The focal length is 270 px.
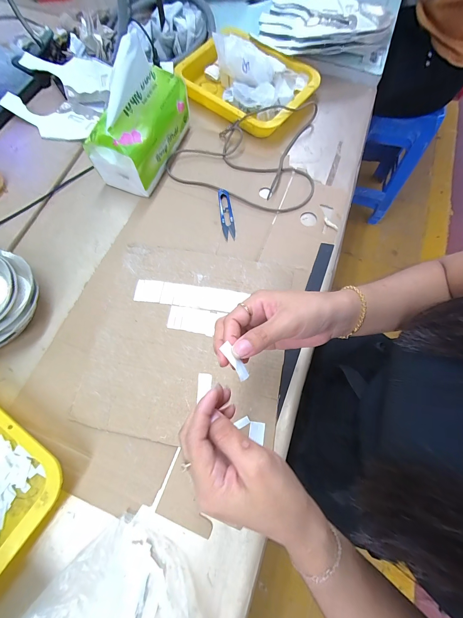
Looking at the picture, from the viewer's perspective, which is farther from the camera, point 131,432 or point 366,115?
point 366,115

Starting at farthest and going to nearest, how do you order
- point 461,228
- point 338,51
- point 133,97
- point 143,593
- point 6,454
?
point 461,228
point 338,51
point 133,97
point 6,454
point 143,593

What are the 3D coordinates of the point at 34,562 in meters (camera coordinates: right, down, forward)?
(-0.238, 0.305, 0.324)

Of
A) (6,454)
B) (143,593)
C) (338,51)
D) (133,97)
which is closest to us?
(143,593)

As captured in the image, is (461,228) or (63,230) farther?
(461,228)

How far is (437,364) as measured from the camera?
0.213 m

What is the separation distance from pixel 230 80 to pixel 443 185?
1.386m

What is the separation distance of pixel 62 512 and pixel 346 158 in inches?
28.70

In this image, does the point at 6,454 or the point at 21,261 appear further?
the point at 21,261

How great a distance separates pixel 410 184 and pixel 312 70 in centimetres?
107.9

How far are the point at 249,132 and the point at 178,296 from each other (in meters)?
0.366

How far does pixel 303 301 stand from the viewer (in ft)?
0.817

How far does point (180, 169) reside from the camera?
0.506 metres

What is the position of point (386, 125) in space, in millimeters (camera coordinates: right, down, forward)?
(533, -630, 923)

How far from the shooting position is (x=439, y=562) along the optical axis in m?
0.166

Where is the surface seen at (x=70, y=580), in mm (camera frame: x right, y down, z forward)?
(-174, 291, 289)

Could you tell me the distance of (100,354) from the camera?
397 millimetres

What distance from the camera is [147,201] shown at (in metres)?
0.491

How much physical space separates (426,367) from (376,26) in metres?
0.750

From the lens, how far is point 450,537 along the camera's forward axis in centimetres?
16.5

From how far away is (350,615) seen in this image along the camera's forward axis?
201 mm

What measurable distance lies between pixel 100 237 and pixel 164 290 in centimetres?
15.7

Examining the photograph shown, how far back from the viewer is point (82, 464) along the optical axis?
1.169ft
